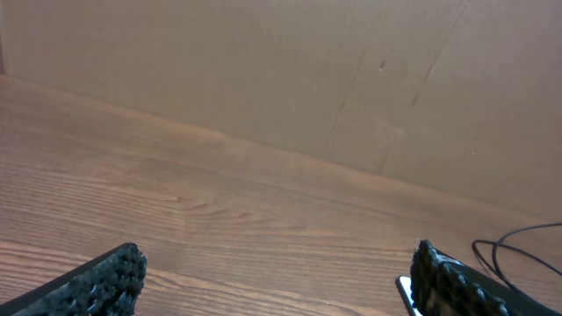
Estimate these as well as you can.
Lining up the fingers on the phone at 402,281 means moving them 158 mm to the right and 235 mm down.
The remaining forward travel before the fingers are even with the phone at 402,281 is 192 mm.
